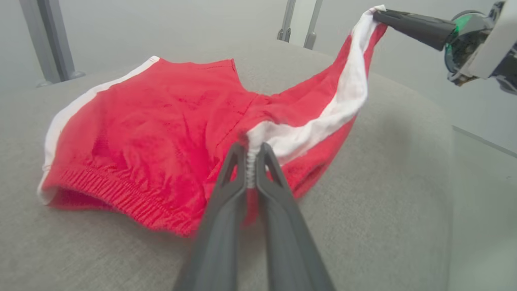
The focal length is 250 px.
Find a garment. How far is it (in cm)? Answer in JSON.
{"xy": [141, 136], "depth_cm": 19.6}
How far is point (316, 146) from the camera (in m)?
0.135
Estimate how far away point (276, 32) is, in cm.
118.8
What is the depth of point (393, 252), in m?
0.209
